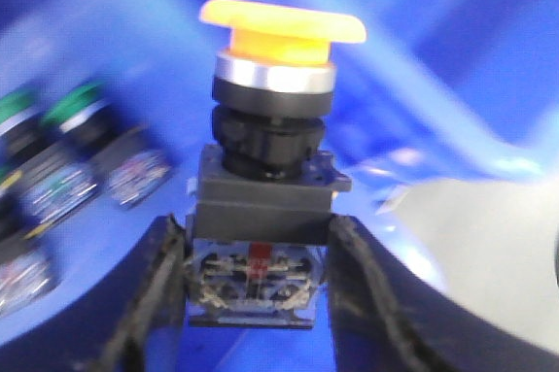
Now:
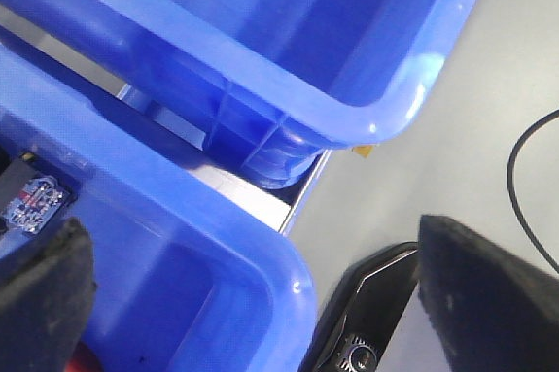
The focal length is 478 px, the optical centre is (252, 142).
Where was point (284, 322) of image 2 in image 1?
hidden
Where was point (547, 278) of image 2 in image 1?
on the gripper
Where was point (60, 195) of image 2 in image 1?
[161, 173]
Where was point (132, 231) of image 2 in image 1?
hidden
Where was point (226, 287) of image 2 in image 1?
hidden
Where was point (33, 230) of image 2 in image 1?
[131, 201]
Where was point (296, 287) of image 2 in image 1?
hidden
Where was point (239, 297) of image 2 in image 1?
hidden
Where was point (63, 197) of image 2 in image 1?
[164, 175]
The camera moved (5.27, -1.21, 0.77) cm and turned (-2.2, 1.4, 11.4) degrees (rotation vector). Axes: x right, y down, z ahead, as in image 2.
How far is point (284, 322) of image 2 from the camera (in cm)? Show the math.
Match in image 1: hidden, so can't triangulate
Depth by eye ≈ 16.1 cm
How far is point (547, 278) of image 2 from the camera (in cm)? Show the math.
Match in image 1: it moves with the camera, so can't triangulate
Depth by eye ≈ 8.4 cm
